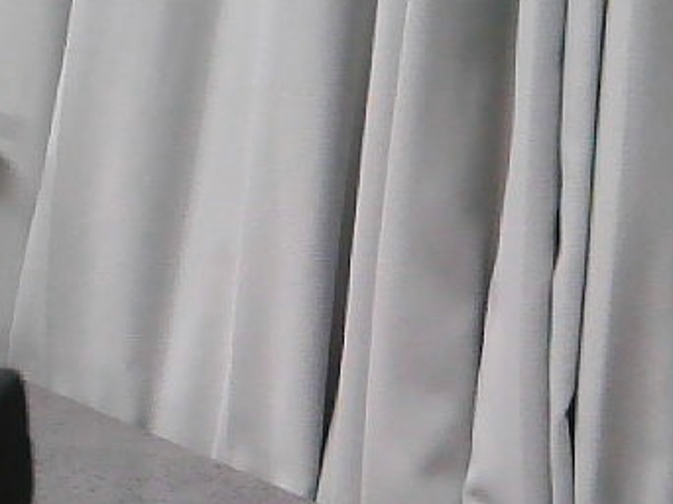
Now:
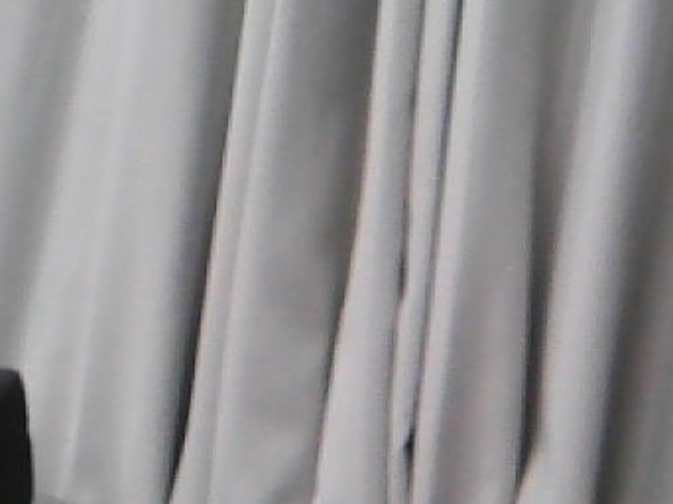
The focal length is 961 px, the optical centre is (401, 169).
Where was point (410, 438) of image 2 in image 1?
[570, 405]
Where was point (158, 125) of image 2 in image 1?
[298, 88]
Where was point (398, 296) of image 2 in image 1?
[552, 258]
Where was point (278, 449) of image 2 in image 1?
[429, 414]
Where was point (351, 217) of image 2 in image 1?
[497, 177]
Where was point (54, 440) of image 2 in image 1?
[207, 401]
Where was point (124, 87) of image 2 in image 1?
[264, 51]
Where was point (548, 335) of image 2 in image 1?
out of view
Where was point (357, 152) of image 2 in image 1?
[502, 109]
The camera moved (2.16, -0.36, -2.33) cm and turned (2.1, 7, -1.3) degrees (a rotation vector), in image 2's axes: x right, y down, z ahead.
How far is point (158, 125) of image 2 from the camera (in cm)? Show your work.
Match in image 1: (298, 88)
Lens distortion: small
Corrected for the turn = (298, 88) rotated by (-2.1, -7, 1.3) degrees = (179, 118)
Shift in x = 179 - 158 = 21 px
Pixels from centre = 179 - 401 = -222 px
Depth = (focal length × move right - pixels from centre × move ahead) / shift = (961 × 2.16 - (-222) × (-2.33)) / 21 = (2075.76 - 517.26) / 21 = 1558.5 / 21 = 74.2 cm
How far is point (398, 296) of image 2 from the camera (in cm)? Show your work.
Match in image 1: (552, 258)
Lens distortion: small
Corrected for the turn = (552, 258) rotated by (-2.1, -7, 1.3) degrees = (431, 295)
Shift in x = 431 - 398 = 33 px
Pixels from centre = 431 - 401 = 30 px
Depth = (focal length × move right - pixels from centre × move ahead) / shift = (961 × 2.16 - 30 × (-2.33)) / 33 = (2075.76 - (-69.9)) / 33 = 2145.66 / 33 = 65.0 cm
